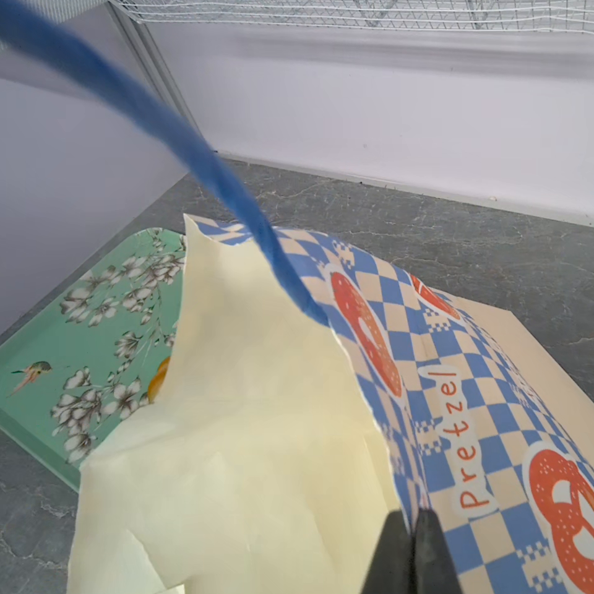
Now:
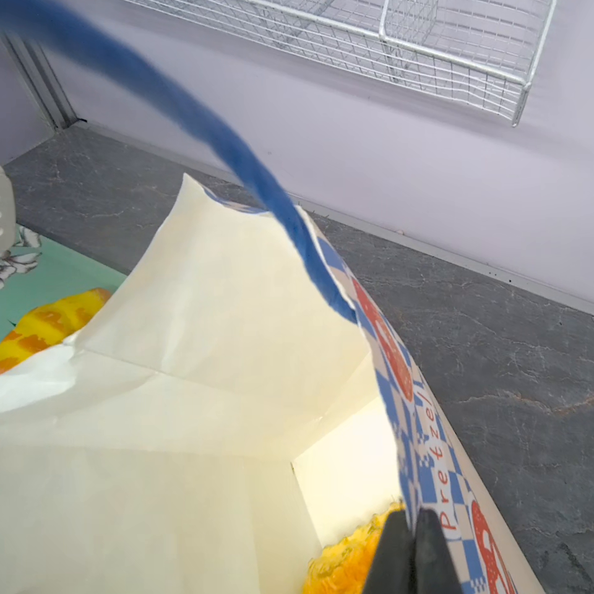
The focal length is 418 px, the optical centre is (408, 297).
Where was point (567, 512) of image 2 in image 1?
out of view
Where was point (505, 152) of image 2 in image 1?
out of view
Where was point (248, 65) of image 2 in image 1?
[342, 67]
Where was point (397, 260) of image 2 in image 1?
[493, 222]
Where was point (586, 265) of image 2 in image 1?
out of view
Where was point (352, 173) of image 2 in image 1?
[442, 148]
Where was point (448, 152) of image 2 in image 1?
[535, 104]
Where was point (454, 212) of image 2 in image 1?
[546, 166]
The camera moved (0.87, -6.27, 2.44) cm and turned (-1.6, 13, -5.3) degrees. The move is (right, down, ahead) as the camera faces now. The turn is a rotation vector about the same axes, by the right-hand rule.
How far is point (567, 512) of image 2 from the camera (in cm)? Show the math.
Same point in image 1: out of view, so can't triangulate
Depth by eye ~ 40.5 cm
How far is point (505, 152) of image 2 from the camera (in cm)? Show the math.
Same point in image 1: out of view, so can't triangulate
Depth by eye ~ 49.6 cm
